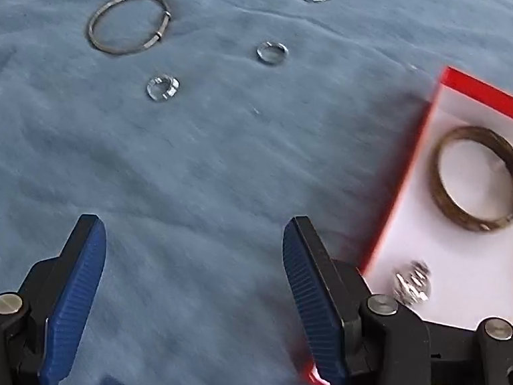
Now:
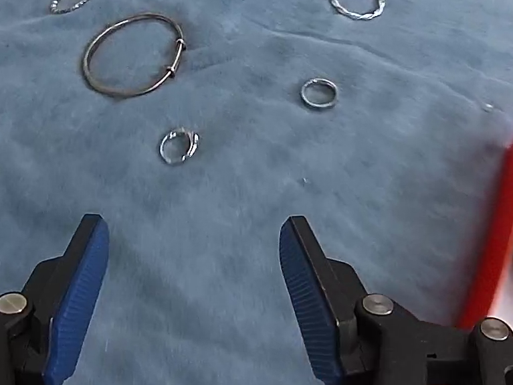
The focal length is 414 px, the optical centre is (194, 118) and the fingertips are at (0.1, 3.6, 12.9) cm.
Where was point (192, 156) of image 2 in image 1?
[172, 95]
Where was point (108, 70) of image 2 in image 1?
[107, 34]
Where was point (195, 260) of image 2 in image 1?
[171, 165]
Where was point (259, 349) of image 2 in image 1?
[218, 231]
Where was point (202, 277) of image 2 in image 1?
[175, 177]
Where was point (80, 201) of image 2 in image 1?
[84, 126]
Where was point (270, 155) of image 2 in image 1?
[231, 94]
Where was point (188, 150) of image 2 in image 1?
[169, 90]
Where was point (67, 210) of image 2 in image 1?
[73, 134]
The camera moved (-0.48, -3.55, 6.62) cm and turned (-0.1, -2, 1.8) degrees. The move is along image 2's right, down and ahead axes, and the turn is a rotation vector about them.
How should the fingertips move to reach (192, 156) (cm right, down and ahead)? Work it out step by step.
Same point in image 1: (172, 95)
Lens distortion: small
Without the rotation = (172, 95) rotated by (0.1, 2, -1.8) degrees = (186, 95)
Shift in y = 95 − 156 = -61 px
Pixels from centre = 95 − 118 = -23 px
Depth = (focal length × move down − pixels from centre × move ahead) / shift = (414 × (-3.55) − (-23) × 6.62) / (-61) = (-1469.7 − (-152.26)) / (-61) = -1317.44 / (-61) = 21.6 cm
Right of the camera = (x − centre x) × depth / focal length = (192 − 194) × 21.6 / 414 = -0.1 cm
Down from the camera = (y − centre y) × depth / focal length = (156 − 118) × 21.6 / 414 = 2.0 cm
Offset = (right, down, depth) − fingertips = (-0.1, 2.0, 21.6) − (0.1, 3.6, 12.9) = (-0.2, -1.6, 8.7) cm
Between the fingers? no
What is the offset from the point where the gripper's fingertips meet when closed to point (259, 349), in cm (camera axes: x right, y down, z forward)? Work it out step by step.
Same point in image 1: (218, 231)
Lens distortion: too large to triangulate
Depth ≈ 14.9 cm
Right of the camera ≈ 2.7 cm
Down from the camera ≈ 9.5 cm
Offset = (right, down, depth) − fingertips = (2.7, 9.5, 14.9) − (0.1, 3.6, 12.9) = (2.6, 5.9, 2.0) cm
Between the fingers? no
